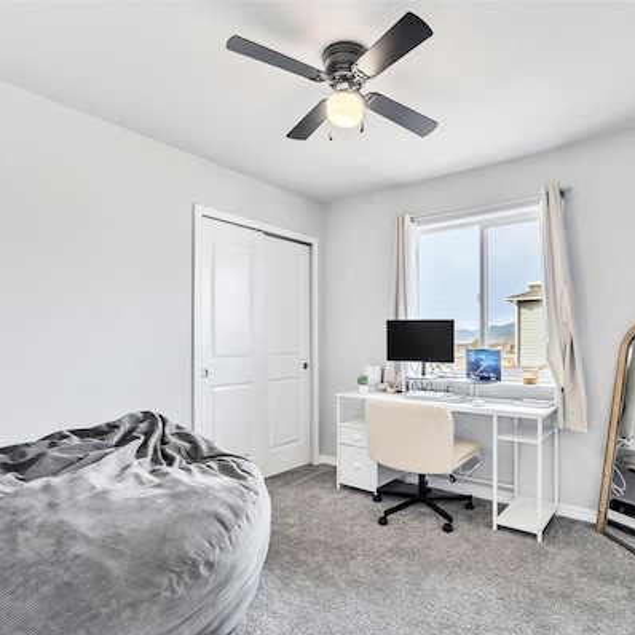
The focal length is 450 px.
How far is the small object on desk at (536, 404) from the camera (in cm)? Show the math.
Edge pixels: (518, 402), (553, 404)
Real size ≈ 24.3 cm
Size in the image = √((553 - 518)² + (404 - 402)²) = 35 px
Depth = focal length · real size / size in the image = 450 · 24.3 / 35 = 312.4 cm
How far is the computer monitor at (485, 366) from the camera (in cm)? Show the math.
Edge pixels: (465, 364), (501, 364)
Real size ≈ 26.3 cm
Size in the image = 501 - 465 = 36 px
Depth = focal length · real size / size in the image = 450 · 26.3 / 36 = 328.8 cm
